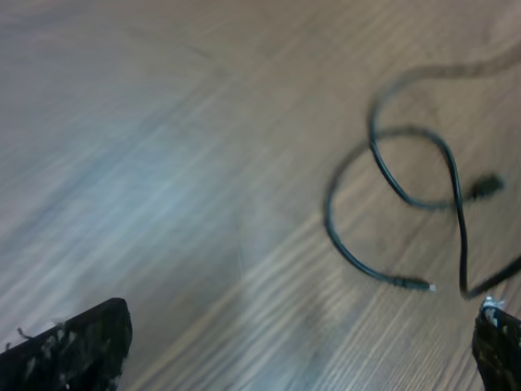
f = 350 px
Q: Determine the axial distance between the fingertips and the black plug at column 487, row 185. Use cm. Round it.
A: 22
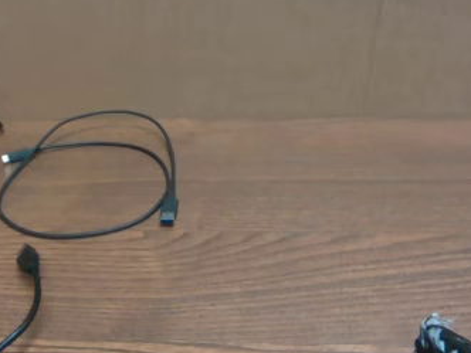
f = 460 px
Q: Determine the axial distance between the fingertips and the black plug at column 29, row 258. Use cm. Round it.
A: 23
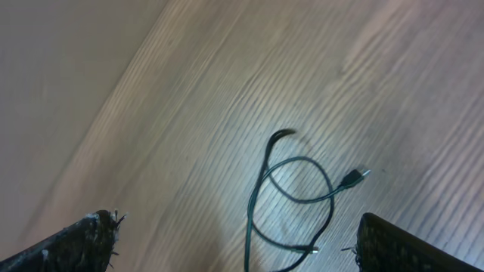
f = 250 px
Q: Determine the axial distance between the fingertips and the black plug at column 357, row 174. Use cm. Round it.
A: 21
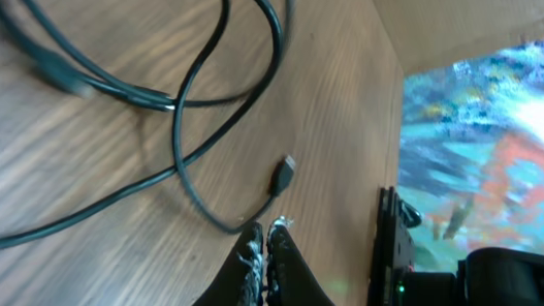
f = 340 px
Q: Determine the axial distance between the fingertips and the black plug at column 285, row 170. Use cm. Round it.
A: 19
